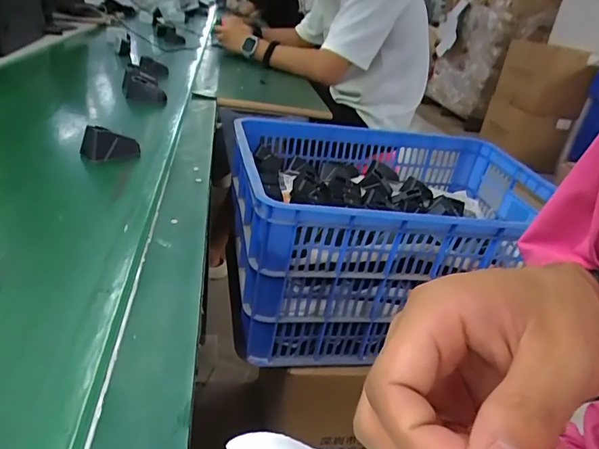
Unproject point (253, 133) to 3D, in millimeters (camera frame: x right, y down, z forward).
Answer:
(-93, -183, 904)

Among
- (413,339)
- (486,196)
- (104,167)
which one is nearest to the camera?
(413,339)

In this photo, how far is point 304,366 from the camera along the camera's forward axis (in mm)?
743

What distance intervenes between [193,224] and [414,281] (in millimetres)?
395

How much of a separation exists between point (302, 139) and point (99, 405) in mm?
733

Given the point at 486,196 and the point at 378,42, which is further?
the point at 378,42

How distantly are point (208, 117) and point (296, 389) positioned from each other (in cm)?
50.9

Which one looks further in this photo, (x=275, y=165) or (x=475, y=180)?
(x=475, y=180)

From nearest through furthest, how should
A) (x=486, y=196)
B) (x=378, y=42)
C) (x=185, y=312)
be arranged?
(x=185, y=312) < (x=486, y=196) < (x=378, y=42)

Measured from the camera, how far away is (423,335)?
0.164 m

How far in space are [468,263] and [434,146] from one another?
0.375 metres

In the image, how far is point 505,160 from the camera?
957mm

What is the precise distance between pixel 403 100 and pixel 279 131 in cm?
66.0

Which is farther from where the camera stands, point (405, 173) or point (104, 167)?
point (405, 173)

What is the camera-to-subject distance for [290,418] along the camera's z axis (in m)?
0.813

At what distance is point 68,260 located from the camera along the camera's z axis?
3.801 feet

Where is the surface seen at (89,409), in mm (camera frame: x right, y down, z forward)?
(-126, 111, 271)

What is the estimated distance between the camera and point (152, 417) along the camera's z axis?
0.259 meters

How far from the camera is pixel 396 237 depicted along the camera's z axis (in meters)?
0.662

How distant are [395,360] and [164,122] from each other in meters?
0.895

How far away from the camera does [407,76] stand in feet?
4.612

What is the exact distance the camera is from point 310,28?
1549 mm

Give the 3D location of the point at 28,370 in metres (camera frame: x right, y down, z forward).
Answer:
(-0.176, 0.095, 0.293)
